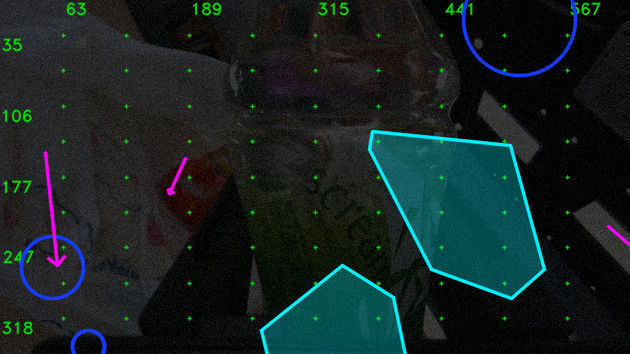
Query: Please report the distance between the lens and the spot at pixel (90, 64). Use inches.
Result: approx. 9.6 inches
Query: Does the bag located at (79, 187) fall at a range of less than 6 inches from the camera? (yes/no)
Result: no
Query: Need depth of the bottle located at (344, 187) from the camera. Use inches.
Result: approx. 3.0 inches
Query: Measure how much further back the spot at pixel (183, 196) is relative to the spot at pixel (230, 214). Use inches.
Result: approx. 8.8 inches
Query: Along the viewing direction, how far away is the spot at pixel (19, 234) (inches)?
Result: approx. 6.5 inches
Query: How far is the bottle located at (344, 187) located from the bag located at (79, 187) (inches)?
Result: approx. 8.6 inches
